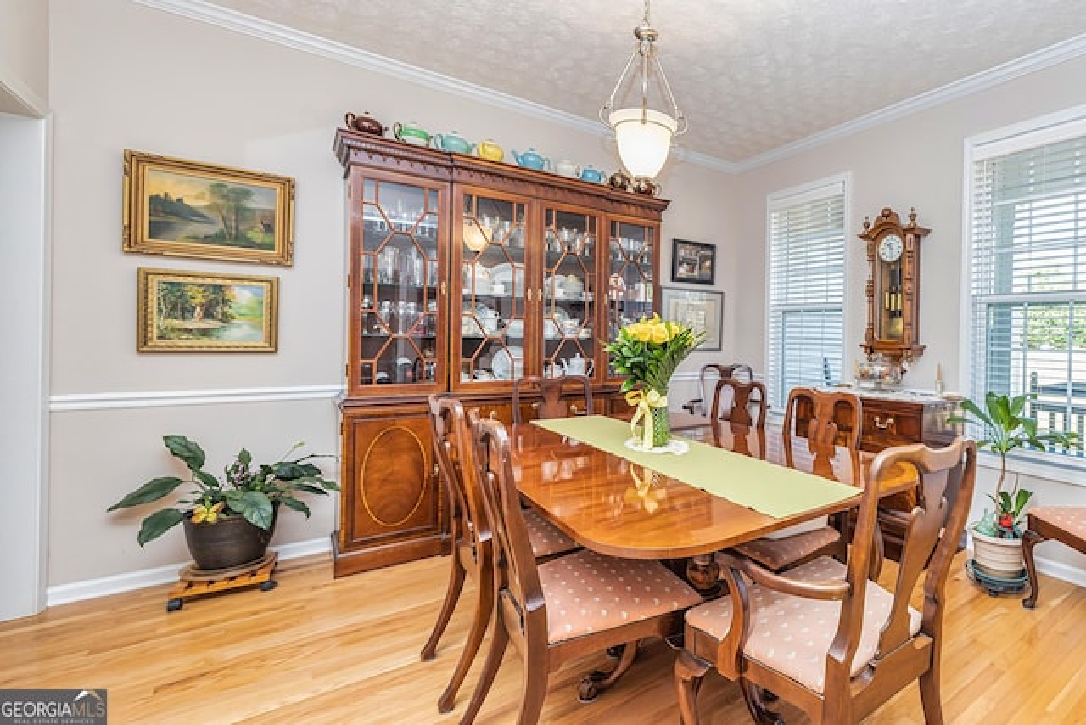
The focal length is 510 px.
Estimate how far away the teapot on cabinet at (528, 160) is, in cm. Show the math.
Edge pixels: (512, 154), (549, 163)
Real size ≈ 24.4 cm
Apparent size = √((549 - 512)² + (163 - 154)²) = 38 px
Depth = focal length · real size / apparent size = 510 · 24.4 / 38 = 327.5 cm
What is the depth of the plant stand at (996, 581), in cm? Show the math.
Edge pixels: (965, 569), (1028, 581)
Real size ≈ 32.0 cm
Apparent size = √((1028 - 965)² + (581 - 569)²) = 64 px
Depth = focal length · real size / apparent size = 510 · 32.0 / 64 = 255.0 cm
